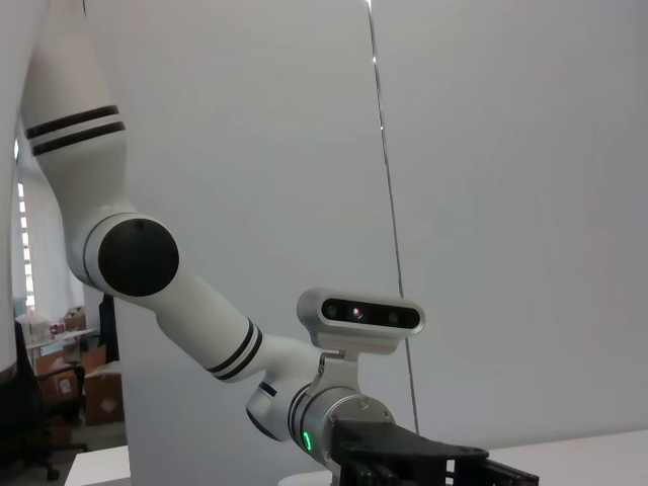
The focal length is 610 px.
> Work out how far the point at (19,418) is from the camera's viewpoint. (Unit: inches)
Approximately 123.9 inches.
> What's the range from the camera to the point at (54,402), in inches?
It's roughly 155.4 inches from the lens.
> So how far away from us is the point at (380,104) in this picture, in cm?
That's 86.5 centimeters.
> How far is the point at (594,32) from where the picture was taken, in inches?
Maybe 34.6 inches.
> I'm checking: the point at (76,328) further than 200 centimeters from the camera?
Yes.
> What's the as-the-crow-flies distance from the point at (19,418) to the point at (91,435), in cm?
I get 85.8 centimeters.
